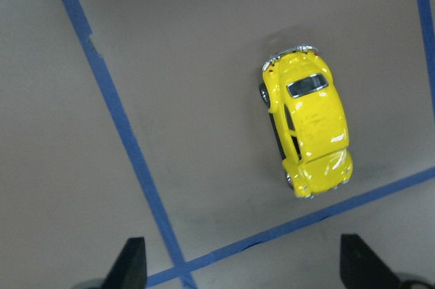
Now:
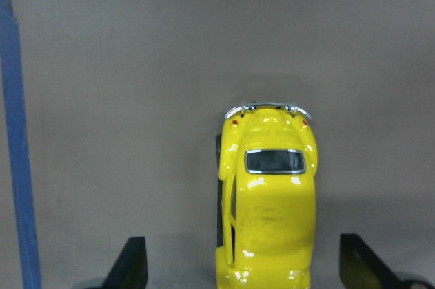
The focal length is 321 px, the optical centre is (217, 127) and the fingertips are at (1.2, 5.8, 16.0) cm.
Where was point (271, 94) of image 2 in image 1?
[286, 44]
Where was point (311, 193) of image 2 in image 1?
[335, 96]
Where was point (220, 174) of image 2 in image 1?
[271, 109]
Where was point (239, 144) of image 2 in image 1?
[280, 84]
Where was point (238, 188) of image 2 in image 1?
[290, 110]
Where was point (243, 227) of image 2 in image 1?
[302, 132]
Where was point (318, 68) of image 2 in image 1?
[311, 15]
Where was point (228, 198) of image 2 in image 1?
[284, 120]
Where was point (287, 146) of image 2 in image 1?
[310, 73]
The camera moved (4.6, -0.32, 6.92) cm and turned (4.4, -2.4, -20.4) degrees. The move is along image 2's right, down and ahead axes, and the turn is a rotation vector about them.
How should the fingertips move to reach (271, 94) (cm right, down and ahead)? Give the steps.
In image 1: (286, 44)
Lens distortion: small
Corrected for the turn = (286, 44) rotated by (-4.4, 2.4, 20.4) degrees = (319, 100)
Parallax in x = 319 - 271 = 48 px
Pixels from centre = 319 - 217 = 102 px
Depth = (focal length * move right - pixels from centre * move ahead) / parallax = (321 * 4.6 - 102 * 6.92) / 48 = (1476.6 - 705.84) / 48 = 770.76 / 48 = 16.1 cm
Right of the camera = (x - centre x) * depth / focal length = (271 - 217) * 16.1 / 321 = 2.7 cm
Down from the camera = (y - centre y) * depth / focal length = (94 - 127) * 16.1 / 321 = -1.7 cm
Offset = (right, down, depth) - fingertips = (2.7, -1.7, 16.1) - (1.2, 5.8, 16.0) = (1.5, -7.5, 0.1) cm
Between the fingers? no
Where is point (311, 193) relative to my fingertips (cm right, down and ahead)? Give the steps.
In image 1: (335, 96)
Lens distortion: small
Corrected for the turn = (335, 96) rotated by (-4.4, 2.4, 20.4) degrees = (349, 166)
Parallax in x = 349 - 311 = 38 px
Pixels from centre = 349 - 217 = 132 px
Depth = (focal length * move right - pixels from centre * move ahead) / parallax = (321 * 4.6 - 132 * 6.92) / 38 = (1476.6 - 913.44) / 38 = 563.16 / 38 = 14.8 cm
Right of the camera = (x - centre x) * depth / focal length = (311 - 217) * 14.8 / 321 = 4.3 cm
Down from the camera = (y - centre y) * depth / focal length = (193 - 127) * 14.8 / 321 = 3.0 cm
Offset = (right, down, depth) - fingertips = (4.3, 3.0, 14.8) - (1.2, 5.8, 16.0) = (3.1, -2.8, -1.2) cm
Between the fingers? no
